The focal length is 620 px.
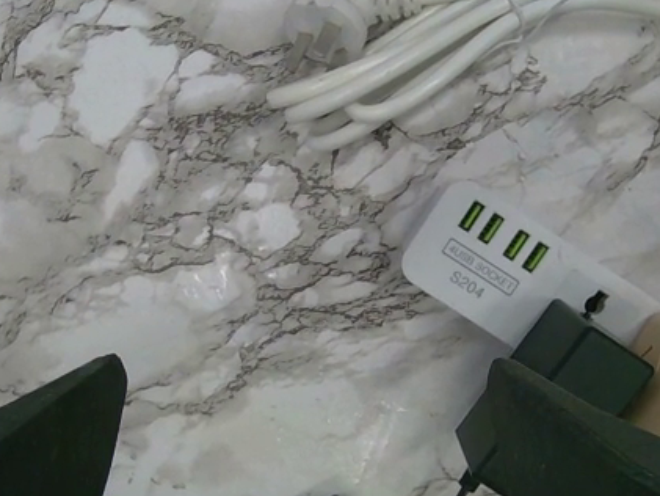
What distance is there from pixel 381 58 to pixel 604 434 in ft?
0.58

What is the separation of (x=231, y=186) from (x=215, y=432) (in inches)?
4.85

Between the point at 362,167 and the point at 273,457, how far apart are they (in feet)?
0.49

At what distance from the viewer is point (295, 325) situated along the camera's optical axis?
0.30 meters

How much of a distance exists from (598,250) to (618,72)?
0.08 m

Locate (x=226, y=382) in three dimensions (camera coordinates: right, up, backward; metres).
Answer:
(-0.051, -0.067, -0.302)

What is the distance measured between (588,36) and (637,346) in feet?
0.44

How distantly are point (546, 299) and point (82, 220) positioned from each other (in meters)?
0.22

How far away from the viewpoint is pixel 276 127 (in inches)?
11.32

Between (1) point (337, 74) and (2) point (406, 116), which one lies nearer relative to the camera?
(1) point (337, 74)

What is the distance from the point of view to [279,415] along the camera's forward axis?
0.30 meters

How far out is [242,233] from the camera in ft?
0.96

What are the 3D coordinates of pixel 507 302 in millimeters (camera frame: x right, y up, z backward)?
(74, -23, -255)

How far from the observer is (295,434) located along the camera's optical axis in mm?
301

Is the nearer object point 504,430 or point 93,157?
point 504,430

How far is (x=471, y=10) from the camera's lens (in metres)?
0.25

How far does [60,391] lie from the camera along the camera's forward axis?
4.51 inches

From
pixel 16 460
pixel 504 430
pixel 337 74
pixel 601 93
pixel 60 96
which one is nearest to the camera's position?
pixel 16 460

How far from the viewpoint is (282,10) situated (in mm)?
282

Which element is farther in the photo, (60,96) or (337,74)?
(60,96)

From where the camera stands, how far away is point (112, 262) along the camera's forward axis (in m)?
0.30

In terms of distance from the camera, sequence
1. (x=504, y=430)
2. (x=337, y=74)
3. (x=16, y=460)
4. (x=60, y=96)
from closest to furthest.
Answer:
1. (x=16, y=460)
2. (x=504, y=430)
3. (x=337, y=74)
4. (x=60, y=96)

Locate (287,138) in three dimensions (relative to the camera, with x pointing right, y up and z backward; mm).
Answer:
(-19, 50, -288)
